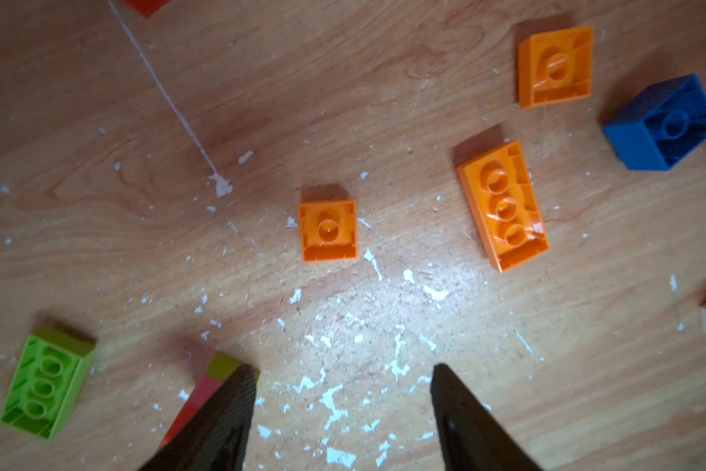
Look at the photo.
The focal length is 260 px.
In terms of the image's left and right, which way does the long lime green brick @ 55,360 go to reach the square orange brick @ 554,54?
Right
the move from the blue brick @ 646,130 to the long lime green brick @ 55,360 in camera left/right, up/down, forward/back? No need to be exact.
Left: 327 mm, down: 121 mm, forward: 20 mm
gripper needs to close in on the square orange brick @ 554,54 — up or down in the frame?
Up
